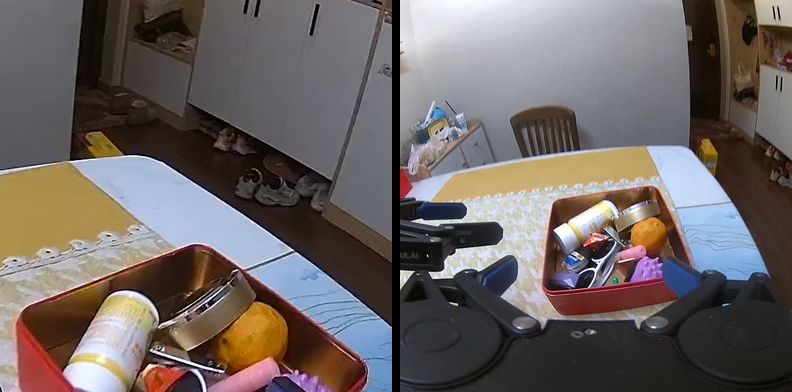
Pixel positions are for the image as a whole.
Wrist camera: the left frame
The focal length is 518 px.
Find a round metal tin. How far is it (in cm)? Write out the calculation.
Position in the image: (205, 313)
Endpoints: (168, 340), (248, 285)
Size in pixels = √((248 − 168)² + (340 − 285)²) = 97 px
True size ≈ 6.8 cm
Distance = focal length × true size ÷ size in pixels = 518 × 6.8 ÷ 97 = 36.3 cm
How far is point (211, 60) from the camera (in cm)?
246.3
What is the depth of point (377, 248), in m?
1.97
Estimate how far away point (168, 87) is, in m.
2.80
